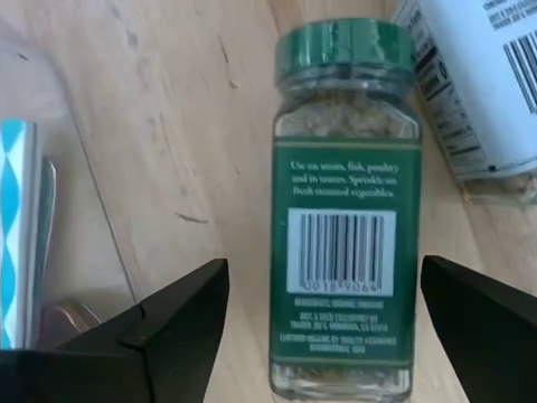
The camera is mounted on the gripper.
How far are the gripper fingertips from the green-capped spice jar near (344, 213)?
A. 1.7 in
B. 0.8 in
B.

